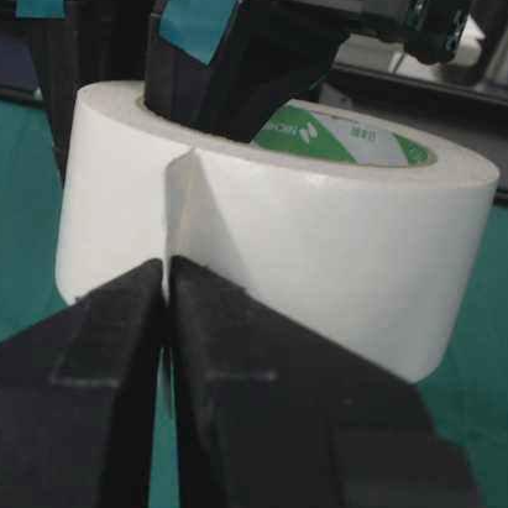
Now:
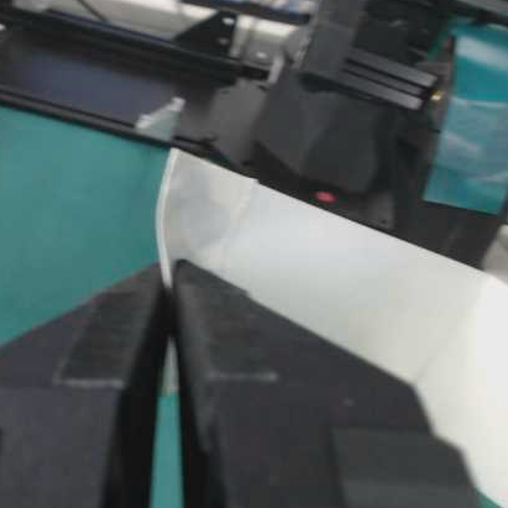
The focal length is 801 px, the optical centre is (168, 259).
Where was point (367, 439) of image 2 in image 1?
on the gripper
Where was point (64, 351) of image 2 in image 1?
on the gripper
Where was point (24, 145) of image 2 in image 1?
out of view
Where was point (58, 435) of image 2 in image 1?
on the gripper
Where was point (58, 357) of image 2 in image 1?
on the gripper
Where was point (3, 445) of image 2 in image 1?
on the gripper
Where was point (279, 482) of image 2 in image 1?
on the gripper
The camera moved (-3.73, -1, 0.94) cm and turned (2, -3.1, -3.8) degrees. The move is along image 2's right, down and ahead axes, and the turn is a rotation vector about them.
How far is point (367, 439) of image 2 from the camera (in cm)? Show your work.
Same point in image 1: it moves with the camera, so can't triangulate
Estimated depth ≈ 7.1 cm
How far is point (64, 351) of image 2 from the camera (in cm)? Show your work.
Same point in image 1: it moves with the camera, so can't triangulate
Estimated depth ≈ 9.2 cm
